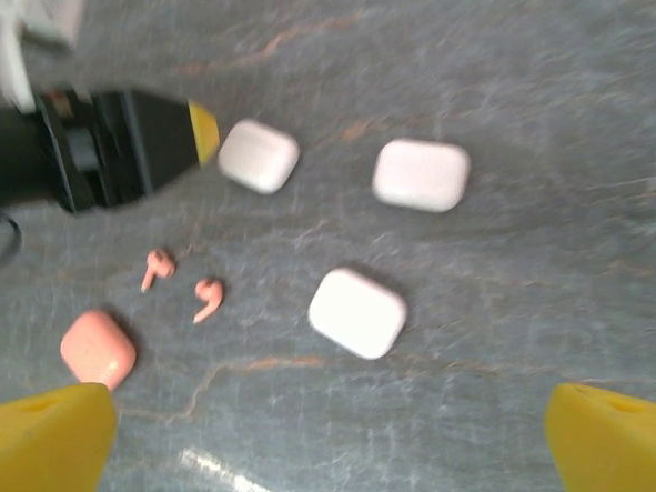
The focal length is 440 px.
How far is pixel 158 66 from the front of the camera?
38.9 cm

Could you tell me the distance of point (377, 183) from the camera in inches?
11.54

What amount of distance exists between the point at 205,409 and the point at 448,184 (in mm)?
226

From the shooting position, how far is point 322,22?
35.3cm

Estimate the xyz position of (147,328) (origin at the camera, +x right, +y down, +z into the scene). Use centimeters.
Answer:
(-13.8, 6.3, 33.1)

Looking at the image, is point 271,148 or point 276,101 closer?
point 271,148

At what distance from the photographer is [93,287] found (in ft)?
1.16

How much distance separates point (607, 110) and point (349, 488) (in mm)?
293

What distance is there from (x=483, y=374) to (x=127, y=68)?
396mm

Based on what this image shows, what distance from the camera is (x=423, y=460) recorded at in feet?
0.86

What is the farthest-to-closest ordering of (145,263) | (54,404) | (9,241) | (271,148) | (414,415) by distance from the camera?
(9,241), (145,263), (271,148), (414,415), (54,404)

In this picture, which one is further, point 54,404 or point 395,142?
point 395,142

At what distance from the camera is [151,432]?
1.021ft

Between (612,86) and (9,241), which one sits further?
(9,241)

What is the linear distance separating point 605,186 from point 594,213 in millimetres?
20

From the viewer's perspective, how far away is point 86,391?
0.279ft

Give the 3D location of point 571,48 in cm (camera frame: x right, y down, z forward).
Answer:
(16.8, -13.7, 29.5)

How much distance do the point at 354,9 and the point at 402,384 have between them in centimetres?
29.0

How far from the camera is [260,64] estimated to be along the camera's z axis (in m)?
0.36

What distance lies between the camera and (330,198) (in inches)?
12.45

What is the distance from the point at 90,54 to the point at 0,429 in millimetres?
445

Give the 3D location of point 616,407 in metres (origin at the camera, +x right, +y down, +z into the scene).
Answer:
(0.052, 0.029, 0.078)

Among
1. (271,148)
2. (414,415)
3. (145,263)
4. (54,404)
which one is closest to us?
(54,404)
